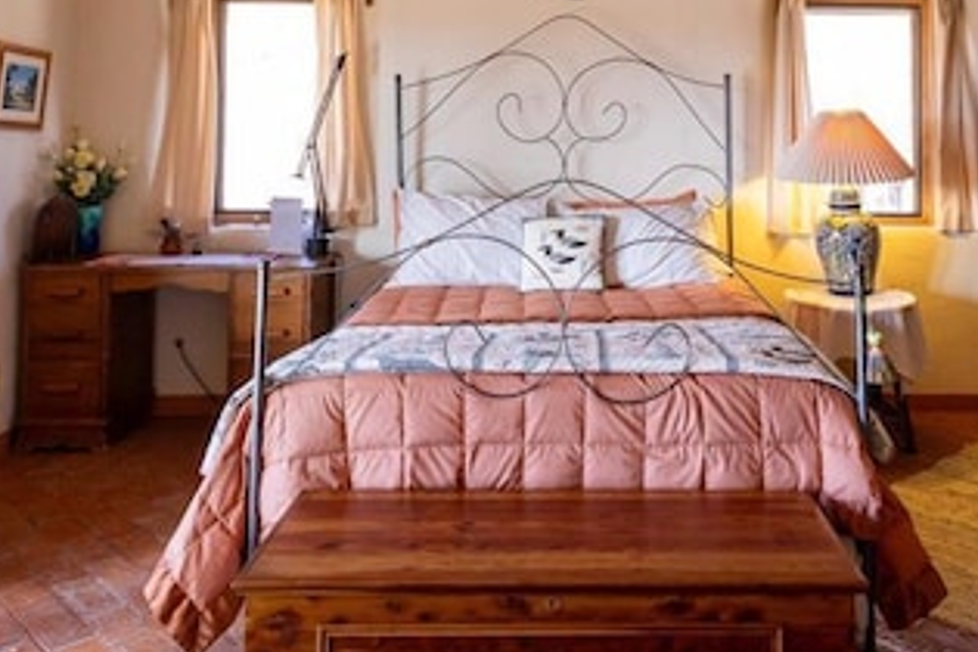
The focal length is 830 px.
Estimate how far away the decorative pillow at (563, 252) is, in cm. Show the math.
Edge pixels: (520, 252), (606, 252)
Actual size ≈ 34.1 cm
Apparent size = 606 - 520 = 86 px
Distance = focal length · actual size / apparent size = 830 · 34.1 / 86 = 329.1 cm
